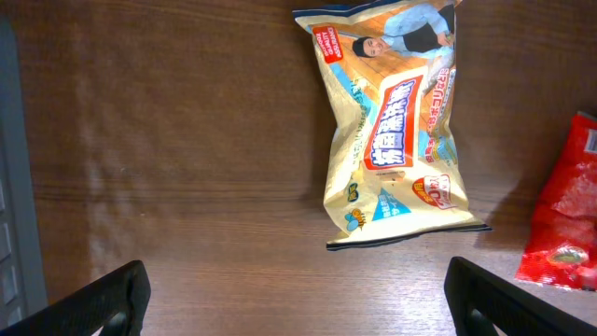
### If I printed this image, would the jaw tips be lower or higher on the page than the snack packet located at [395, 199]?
lower

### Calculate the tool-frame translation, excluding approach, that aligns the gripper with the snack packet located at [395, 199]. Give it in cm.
8.0 to the right, then 6.1 down

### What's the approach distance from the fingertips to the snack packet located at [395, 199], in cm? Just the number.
14.4

